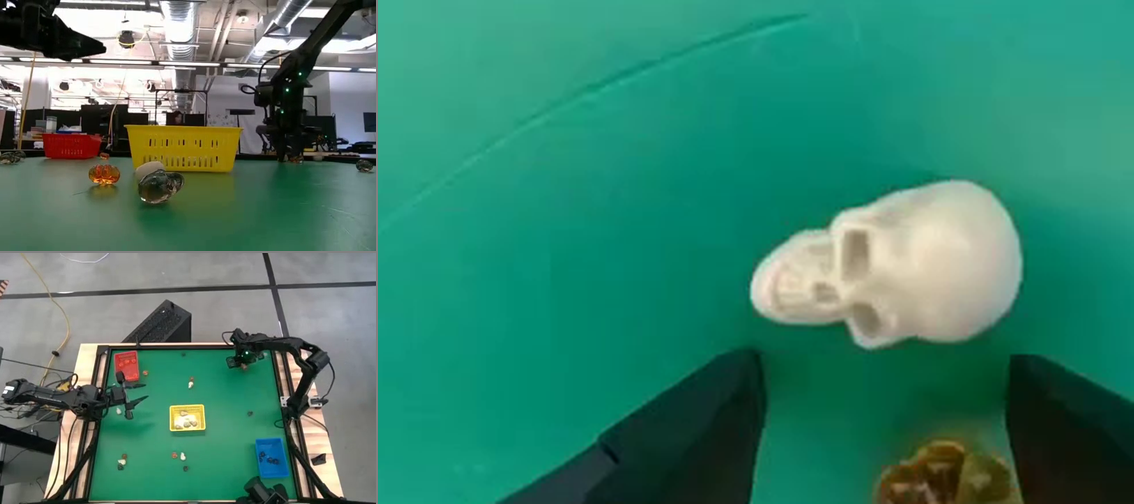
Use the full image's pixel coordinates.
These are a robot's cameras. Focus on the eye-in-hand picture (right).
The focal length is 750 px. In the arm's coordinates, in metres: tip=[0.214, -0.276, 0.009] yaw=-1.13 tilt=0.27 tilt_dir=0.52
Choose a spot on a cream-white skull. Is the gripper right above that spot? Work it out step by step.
Cream-white skull: at (897, 266)
Where the gripper would land: (887, 384)
Offset right in the picture ≈ 0.000 m
Offset up in the picture ≈ 0.019 m
Picture right, in the arm's axes = (cos(yaw), sin(yaw)) = (cos(-1.13), sin(-1.13)) = (0.427, -0.904)
Picture up, in the arm's axes = (-sin(yaw), cos(yaw)) = (0.904, 0.427)
Move = offset right * picture right + offset up * picture up = 0.000 * (0.427, -0.904) + 0.019 * (0.904, 0.427) = (0.017, 0.008) m
Target = tip + move = (0.214, -0.276) + (0.017, 0.008) = (0.231, -0.268) m
Length of the move = sqrt(0.017^2 + 0.008^2) = 0.019 m
Lined up (within 0.02 m)? 0.019 < 0.02, so yes
